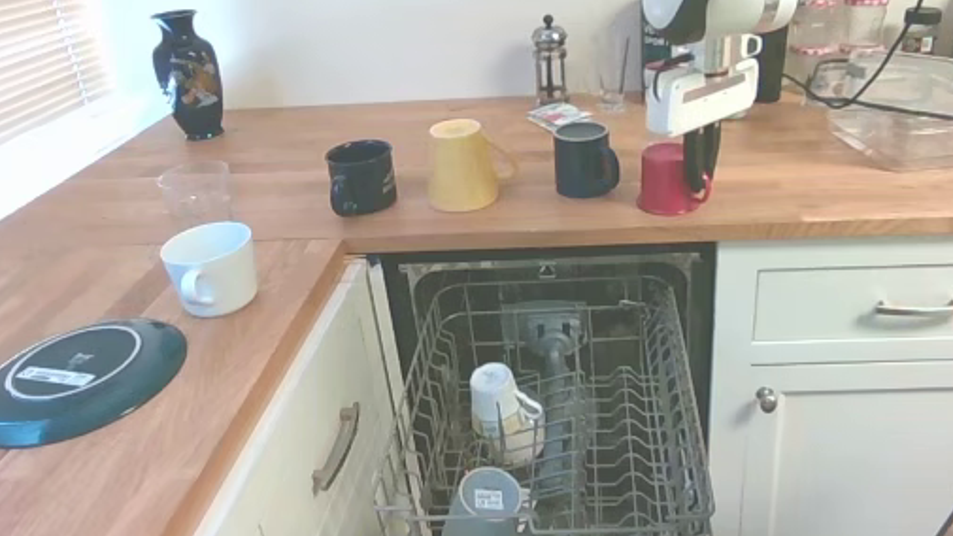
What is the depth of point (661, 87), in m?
0.912
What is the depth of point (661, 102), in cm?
91.5
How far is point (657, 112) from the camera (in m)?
0.921
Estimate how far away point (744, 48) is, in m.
0.949
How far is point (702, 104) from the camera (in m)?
0.955
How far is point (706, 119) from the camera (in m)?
0.969
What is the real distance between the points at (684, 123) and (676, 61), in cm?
7.8
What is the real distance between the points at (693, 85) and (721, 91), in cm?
6.5
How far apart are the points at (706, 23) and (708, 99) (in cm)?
17.9
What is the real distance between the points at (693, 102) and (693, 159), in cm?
9.3
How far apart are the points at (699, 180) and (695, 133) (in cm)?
7.3
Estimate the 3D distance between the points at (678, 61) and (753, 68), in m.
0.147
